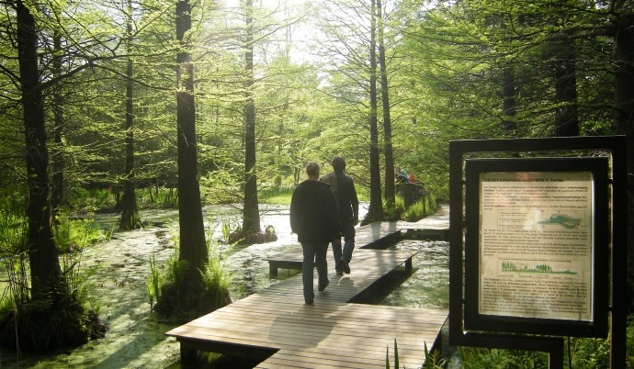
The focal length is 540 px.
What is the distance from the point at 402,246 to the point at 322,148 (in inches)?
205

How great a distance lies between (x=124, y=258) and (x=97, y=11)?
25.3 feet

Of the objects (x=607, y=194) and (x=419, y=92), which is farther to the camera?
(x=419, y=92)

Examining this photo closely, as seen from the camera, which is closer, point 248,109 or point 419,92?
point 419,92

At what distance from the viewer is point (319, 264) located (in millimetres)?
7121

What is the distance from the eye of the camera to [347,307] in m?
6.48

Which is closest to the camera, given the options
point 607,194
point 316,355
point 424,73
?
point 607,194

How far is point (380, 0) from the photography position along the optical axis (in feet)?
55.6

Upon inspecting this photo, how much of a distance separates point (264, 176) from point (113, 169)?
42.5ft

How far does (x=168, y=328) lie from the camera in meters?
6.97

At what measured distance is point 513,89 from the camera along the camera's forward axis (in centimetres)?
1052

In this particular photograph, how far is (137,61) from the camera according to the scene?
6.06 metres

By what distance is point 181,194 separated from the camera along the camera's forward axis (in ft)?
26.4

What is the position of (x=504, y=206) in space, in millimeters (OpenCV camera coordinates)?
(1130, 135, 3221)

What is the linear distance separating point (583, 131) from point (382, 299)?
4.59 meters

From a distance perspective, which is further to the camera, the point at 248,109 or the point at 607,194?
the point at 248,109

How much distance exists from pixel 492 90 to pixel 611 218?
7198 mm

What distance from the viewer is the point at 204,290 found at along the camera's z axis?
7613 millimetres

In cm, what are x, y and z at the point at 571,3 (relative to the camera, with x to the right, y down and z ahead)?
(243, -173, 511)

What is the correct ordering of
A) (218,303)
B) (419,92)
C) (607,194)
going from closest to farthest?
1. (607,194)
2. (218,303)
3. (419,92)

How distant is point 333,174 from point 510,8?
3.59m

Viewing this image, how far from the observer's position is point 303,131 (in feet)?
55.2

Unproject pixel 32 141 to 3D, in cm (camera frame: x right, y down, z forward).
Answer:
(-344, -52, 648)
